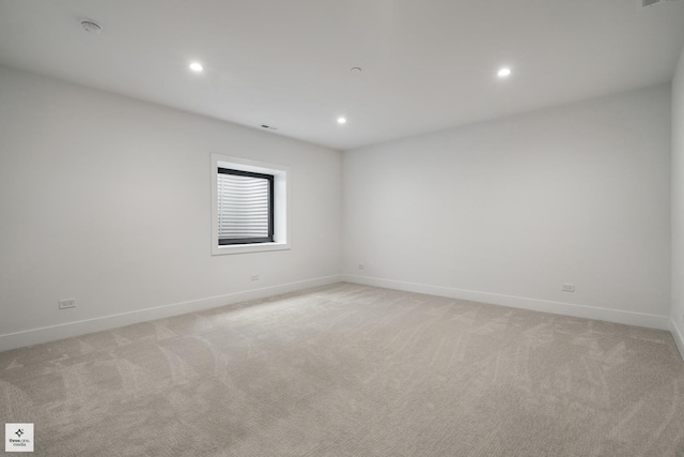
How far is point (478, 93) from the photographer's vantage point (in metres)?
3.64

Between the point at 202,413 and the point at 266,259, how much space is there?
3.30m

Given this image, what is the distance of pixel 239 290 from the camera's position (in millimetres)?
4797

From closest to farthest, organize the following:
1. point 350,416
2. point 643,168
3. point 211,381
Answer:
1. point 350,416
2. point 211,381
3. point 643,168

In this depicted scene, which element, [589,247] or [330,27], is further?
[589,247]

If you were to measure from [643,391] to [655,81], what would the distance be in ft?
10.6

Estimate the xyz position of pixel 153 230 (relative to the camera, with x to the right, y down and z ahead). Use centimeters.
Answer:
(-239, 3, 392)

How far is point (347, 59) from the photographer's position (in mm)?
2887

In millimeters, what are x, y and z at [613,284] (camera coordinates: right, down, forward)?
(3234, 661, 3682)

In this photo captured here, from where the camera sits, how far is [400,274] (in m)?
5.62

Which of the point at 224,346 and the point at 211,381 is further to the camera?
the point at 224,346

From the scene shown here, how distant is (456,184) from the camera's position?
4.96 m

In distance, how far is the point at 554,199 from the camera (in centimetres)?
408

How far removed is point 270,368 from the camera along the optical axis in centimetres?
256

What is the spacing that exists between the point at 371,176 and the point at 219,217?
9.44 feet

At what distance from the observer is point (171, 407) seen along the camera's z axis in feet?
6.64

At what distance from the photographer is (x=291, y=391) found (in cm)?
221

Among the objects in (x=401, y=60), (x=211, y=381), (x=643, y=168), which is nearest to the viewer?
(x=211, y=381)

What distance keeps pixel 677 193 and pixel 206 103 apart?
518 cm

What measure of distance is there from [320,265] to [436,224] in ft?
7.66

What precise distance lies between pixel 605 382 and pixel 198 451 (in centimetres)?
280

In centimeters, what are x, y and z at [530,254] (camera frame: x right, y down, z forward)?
(260, 35, 426)
